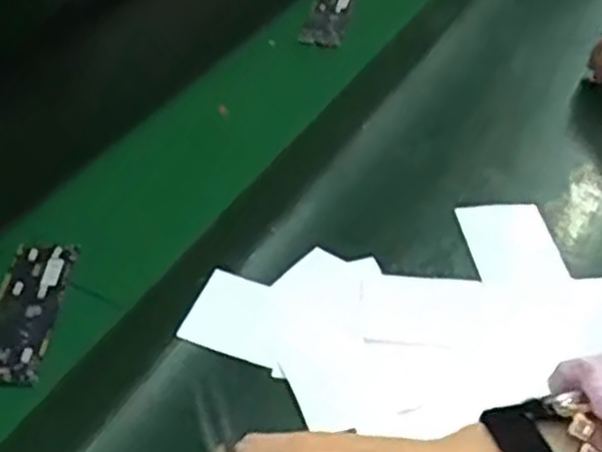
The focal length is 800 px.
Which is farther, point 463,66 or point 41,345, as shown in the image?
point 463,66

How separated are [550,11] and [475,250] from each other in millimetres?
413

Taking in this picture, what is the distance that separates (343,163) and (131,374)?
0.248 m

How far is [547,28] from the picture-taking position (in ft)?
2.755

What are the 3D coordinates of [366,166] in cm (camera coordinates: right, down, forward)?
(5.1, -4.6, 62.8)

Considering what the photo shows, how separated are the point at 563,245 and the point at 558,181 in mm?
55

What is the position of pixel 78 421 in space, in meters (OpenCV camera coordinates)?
(-0.126, 0.111, 0.446)

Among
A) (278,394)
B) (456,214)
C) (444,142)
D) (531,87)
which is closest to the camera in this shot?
(278,394)

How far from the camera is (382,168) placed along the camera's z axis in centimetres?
63.1

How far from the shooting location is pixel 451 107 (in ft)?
2.266

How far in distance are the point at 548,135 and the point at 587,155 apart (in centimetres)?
3.6

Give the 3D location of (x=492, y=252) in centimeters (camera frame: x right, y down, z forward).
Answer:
(13.5, 1.9, 56.5)

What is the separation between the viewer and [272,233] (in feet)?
1.849

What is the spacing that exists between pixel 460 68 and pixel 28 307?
44.8cm

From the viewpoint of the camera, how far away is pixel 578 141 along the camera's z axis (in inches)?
26.93

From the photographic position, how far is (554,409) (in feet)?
1.171

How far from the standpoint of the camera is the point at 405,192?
2.018 ft

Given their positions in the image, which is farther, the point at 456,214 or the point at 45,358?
the point at 456,214

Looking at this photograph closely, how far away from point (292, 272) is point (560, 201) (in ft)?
0.708

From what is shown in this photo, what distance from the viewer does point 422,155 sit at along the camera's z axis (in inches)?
25.49

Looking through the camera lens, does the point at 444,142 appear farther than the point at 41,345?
Yes

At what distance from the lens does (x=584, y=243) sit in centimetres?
58.4

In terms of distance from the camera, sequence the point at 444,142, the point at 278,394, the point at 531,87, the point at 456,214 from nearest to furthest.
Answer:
the point at 278,394, the point at 456,214, the point at 444,142, the point at 531,87
